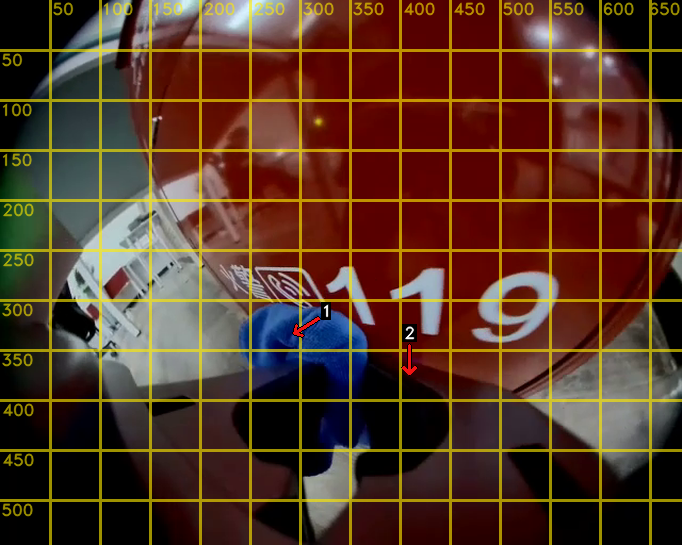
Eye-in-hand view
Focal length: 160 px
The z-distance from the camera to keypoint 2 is 6 cm.
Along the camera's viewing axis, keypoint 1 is 8 cm out.
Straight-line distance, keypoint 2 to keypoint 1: 6 cm.
